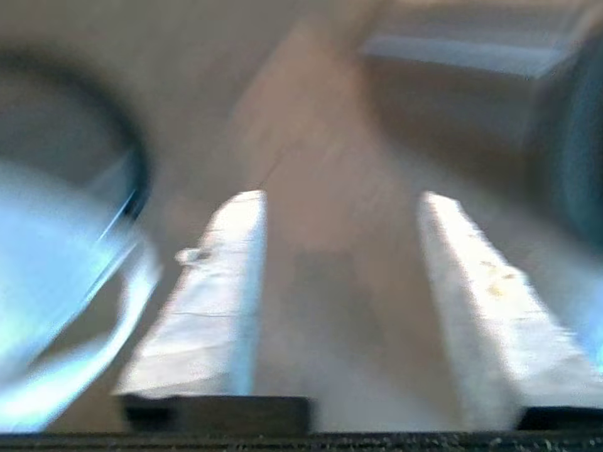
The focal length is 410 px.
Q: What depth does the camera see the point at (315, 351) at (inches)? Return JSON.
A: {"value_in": 27}
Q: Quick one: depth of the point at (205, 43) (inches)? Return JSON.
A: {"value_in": 19}
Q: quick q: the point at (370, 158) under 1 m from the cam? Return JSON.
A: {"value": true}
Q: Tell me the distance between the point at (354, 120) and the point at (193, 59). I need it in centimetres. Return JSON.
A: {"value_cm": 21}
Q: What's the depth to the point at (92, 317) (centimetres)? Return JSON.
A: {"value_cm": 57}
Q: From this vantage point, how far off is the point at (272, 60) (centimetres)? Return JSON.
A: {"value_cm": 50}
